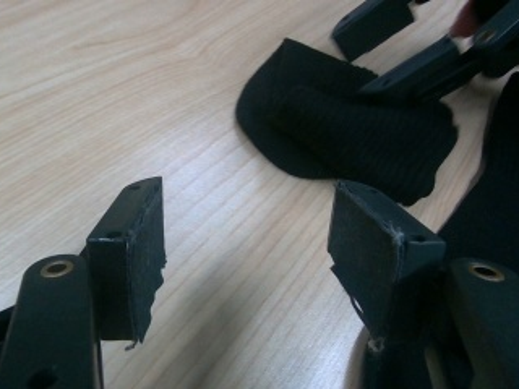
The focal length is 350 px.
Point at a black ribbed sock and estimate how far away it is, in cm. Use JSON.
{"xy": [328, 135], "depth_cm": 17.0}
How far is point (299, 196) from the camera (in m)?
0.163
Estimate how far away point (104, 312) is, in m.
0.072
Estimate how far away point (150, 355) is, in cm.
11.8
